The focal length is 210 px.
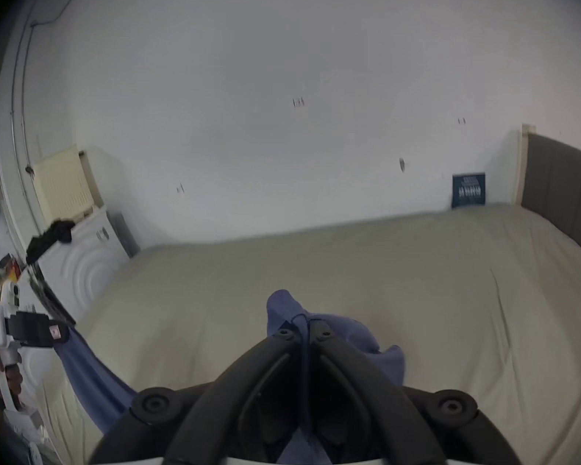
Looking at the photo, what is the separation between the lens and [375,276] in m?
0.487

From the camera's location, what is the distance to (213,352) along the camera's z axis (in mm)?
407

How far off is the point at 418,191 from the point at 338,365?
0.822 metres

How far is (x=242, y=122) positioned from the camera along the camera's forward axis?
71.2cm

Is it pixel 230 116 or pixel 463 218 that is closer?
pixel 463 218

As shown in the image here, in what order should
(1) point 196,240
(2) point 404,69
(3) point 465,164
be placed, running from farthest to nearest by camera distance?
1. (1) point 196,240
2. (3) point 465,164
3. (2) point 404,69

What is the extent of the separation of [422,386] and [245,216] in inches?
33.36

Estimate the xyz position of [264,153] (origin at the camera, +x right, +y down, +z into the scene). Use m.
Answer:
(-0.102, -0.297, 0.757)

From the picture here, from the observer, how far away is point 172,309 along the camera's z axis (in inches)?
22.30

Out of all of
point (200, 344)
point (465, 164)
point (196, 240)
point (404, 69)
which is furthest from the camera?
point (196, 240)

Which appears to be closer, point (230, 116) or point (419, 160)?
point (419, 160)

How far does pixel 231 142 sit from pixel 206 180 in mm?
209

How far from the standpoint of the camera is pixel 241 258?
72.9 centimetres

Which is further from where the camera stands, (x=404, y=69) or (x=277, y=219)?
(x=277, y=219)

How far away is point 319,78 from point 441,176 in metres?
0.583

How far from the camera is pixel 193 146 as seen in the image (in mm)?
798

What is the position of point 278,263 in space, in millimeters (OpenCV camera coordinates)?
(-38, 97, 648)

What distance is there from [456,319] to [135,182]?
145.3cm

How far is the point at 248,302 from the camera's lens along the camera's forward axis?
1.729 feet

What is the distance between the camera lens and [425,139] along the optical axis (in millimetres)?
603

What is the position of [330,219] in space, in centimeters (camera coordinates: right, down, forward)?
(15.8, -5.3, 82.8)

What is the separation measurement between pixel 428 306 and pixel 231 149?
0.826 m

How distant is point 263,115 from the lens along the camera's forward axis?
68.6cm
